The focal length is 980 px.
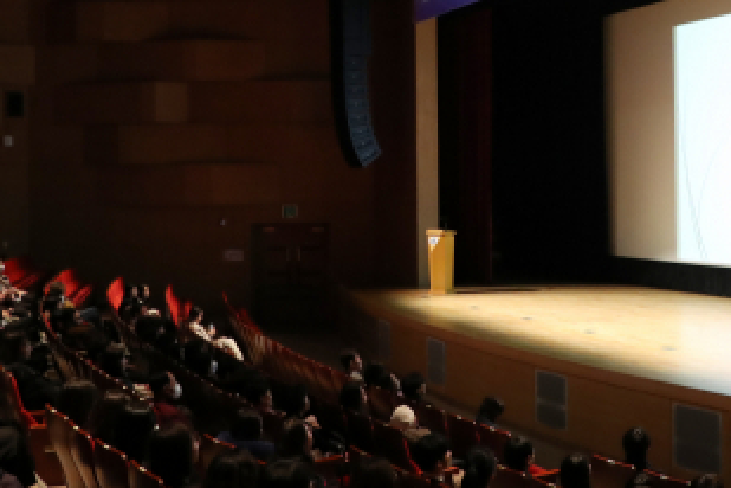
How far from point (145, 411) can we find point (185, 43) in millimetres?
10200

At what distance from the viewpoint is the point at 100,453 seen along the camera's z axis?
3.40m

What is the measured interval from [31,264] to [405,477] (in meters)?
10.5

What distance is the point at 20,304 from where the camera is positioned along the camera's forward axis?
8.30 m

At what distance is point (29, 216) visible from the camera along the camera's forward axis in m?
13.8

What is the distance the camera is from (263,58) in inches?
533

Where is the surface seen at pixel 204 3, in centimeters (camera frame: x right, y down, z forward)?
(-221, -331, 1345)

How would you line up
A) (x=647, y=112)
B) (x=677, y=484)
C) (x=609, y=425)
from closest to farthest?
(x=677, y=484), (x=609, y=425), (x=647, y=112)

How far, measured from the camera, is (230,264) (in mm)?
13775

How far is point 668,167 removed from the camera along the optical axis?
10.7 m

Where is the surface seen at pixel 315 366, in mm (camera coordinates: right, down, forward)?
(-359, 893, 7456)

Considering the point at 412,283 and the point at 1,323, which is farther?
the point at 412,283

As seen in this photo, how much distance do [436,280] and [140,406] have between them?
8.00 meters

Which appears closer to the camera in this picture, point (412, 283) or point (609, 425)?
point (609, 425)

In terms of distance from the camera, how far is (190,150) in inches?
530

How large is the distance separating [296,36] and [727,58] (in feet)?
20.3

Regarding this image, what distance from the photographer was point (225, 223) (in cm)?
1373

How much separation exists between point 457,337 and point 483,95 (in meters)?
4.90

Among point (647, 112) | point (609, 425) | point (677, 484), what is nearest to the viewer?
point (677, 484)

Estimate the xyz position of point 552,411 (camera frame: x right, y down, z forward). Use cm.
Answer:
(135, 120, 716)

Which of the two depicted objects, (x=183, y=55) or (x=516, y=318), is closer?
(x=516, y=318)

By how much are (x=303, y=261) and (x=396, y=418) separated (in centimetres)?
866

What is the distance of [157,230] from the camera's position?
13694mm
